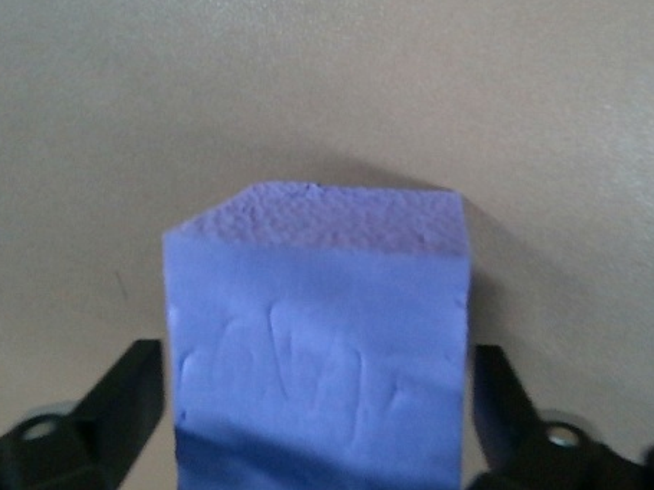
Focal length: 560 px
Given the wrist camera frame, should the end effector be moved up or down to point directly at the purple block seen at (318,298)?

up

